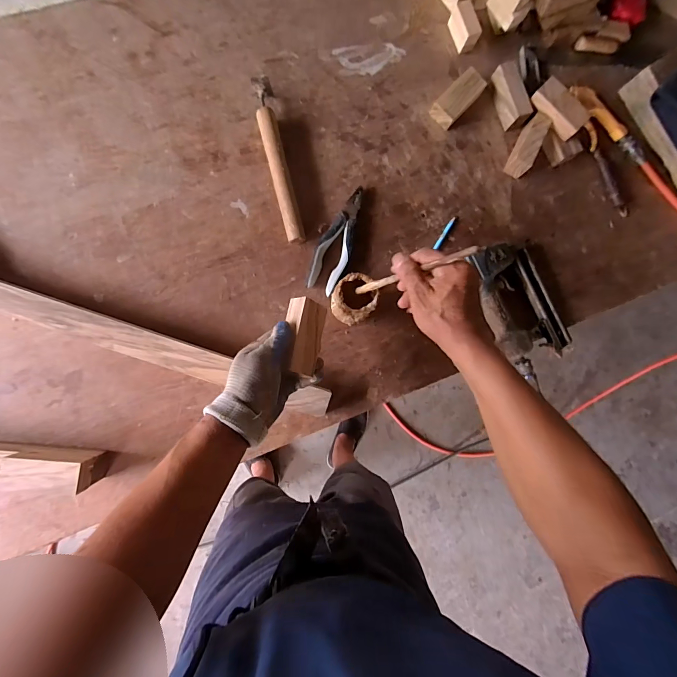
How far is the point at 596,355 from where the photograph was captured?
5.564ft

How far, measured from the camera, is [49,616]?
24.7 centimetres

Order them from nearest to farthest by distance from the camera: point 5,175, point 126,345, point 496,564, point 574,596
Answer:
point 574,596 → point 126,345 → point 5,175 → point 496,564

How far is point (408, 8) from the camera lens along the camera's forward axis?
67.7 centimetres

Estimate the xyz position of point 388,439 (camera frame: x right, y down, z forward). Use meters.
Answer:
(0.204, 0.412, 1.439)

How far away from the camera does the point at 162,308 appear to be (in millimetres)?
596

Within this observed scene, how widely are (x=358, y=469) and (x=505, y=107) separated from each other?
96.7 centimetres

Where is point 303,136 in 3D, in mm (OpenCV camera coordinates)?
(-63, -366, 639)

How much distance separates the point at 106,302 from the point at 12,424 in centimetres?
23.7

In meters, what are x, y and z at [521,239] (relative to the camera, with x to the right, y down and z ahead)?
(0.342, -0.185, 0.658)

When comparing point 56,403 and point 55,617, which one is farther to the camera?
point 56,403

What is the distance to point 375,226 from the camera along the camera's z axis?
2.097ft

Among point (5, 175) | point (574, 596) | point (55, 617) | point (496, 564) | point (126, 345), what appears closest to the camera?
point (55, 617)

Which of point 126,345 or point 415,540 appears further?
point 415,540

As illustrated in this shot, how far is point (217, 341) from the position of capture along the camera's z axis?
591 mm

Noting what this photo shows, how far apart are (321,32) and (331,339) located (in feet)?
1.87

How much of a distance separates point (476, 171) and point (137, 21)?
2.155 ft

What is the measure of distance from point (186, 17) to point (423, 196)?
523mm

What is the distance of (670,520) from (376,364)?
1.99 meters

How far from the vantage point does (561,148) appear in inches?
26.47

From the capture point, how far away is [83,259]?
1.924 ft

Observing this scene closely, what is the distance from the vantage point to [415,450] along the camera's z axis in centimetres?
144.0
